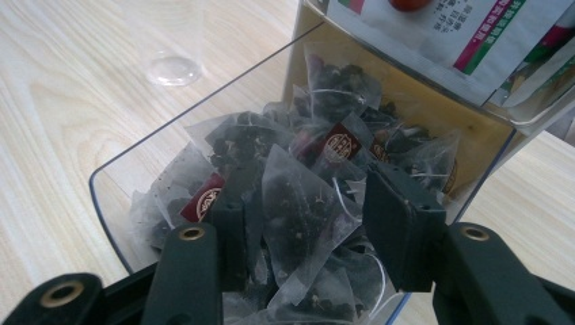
Question: Depth to the spot at (319, 58), please.
[1] 403mm [2] 263mm [3] 172mm
Answer: 3

Question: How far is the spot at (417, 113) from where the picture was taken?
[1] 165mm [2] 276mm [3] 99mm [4] 462mm
Answer: 1

Question: how far away is the spot at (303, 48) from the camera in this shot
[1] 83mm [2] 172mm
Answer: 2

